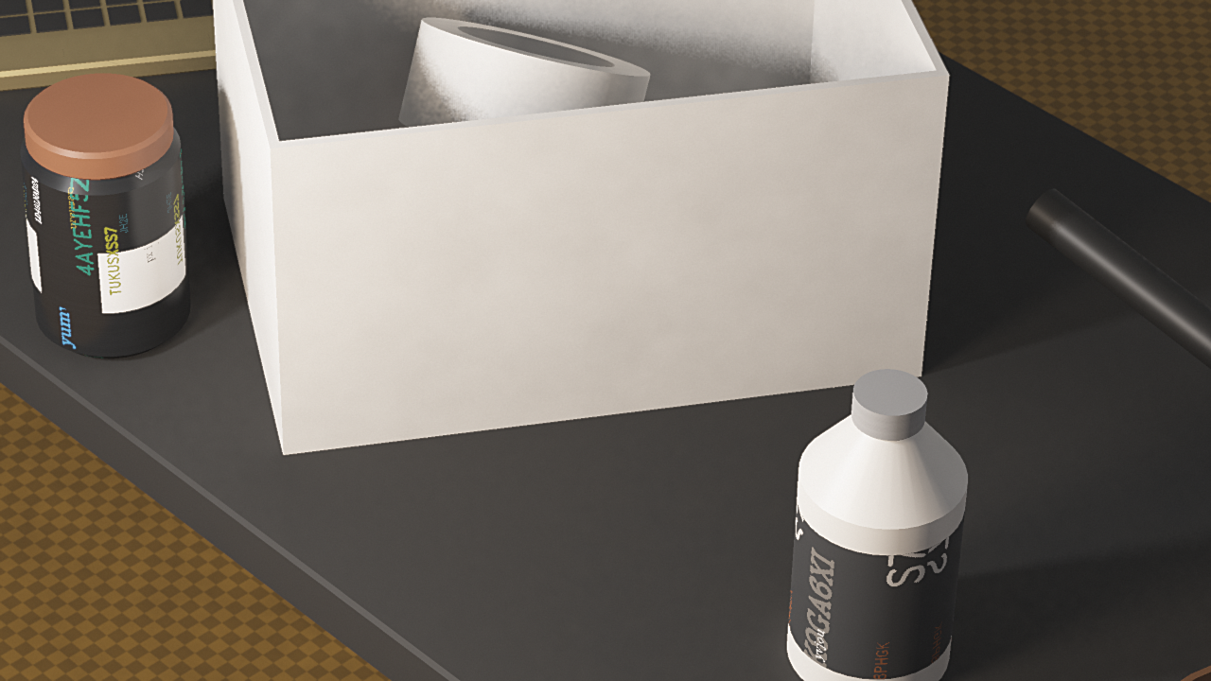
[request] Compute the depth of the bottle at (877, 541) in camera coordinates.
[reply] 1.52 metres.
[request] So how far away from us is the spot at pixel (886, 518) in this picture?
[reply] 1.52 metres.
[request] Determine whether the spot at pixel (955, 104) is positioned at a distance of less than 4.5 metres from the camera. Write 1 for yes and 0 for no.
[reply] 1
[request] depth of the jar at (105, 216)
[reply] 1.69 metres.
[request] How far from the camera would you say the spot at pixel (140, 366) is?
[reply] 1.74 metres.
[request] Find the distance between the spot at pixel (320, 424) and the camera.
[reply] 1.69 metres.
